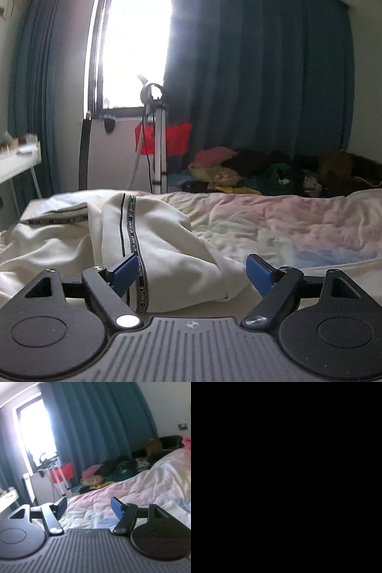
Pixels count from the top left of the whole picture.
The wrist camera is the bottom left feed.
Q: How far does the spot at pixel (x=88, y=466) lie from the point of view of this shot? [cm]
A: 176.6 cm
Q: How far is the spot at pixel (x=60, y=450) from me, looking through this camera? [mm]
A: 1702 mm
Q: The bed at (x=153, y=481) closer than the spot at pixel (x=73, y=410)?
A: yes
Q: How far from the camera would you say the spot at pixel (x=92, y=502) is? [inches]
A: 24.2 in
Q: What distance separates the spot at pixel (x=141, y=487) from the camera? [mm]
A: 567 mm
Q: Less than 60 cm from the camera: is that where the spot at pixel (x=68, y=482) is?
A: no
